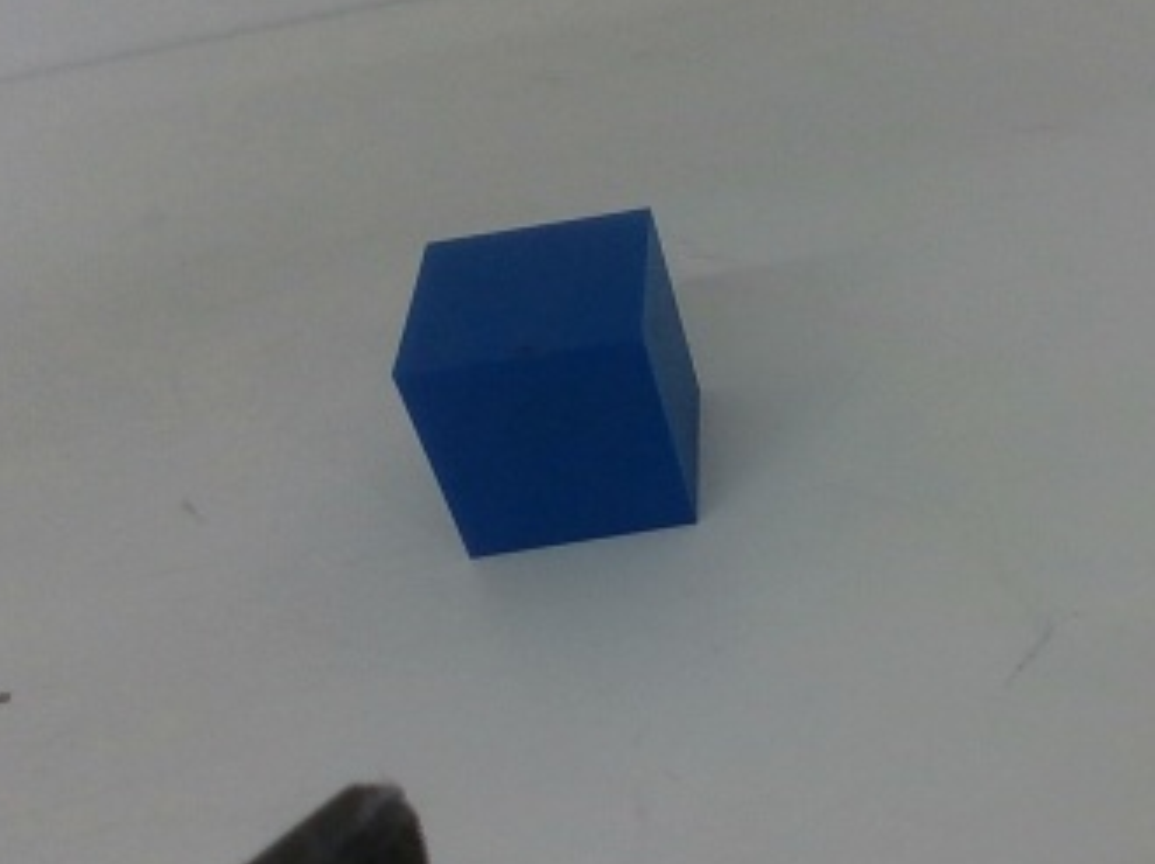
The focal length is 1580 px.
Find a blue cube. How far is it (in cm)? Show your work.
Position in the image: (540, 372)
Opposite edges: (521, 232), (570, 539)
Apparent size = √((570 - 521)² + (539 - 232)²) = 311 px
Actual size ≈ 6.7 cm
Distance from the camera = focal length × actual size / apparent size = 1580 × 6.7 / 311 = 34.0 cm
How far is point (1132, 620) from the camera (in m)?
0.303
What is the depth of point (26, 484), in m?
0.396
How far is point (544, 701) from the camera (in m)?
0.311
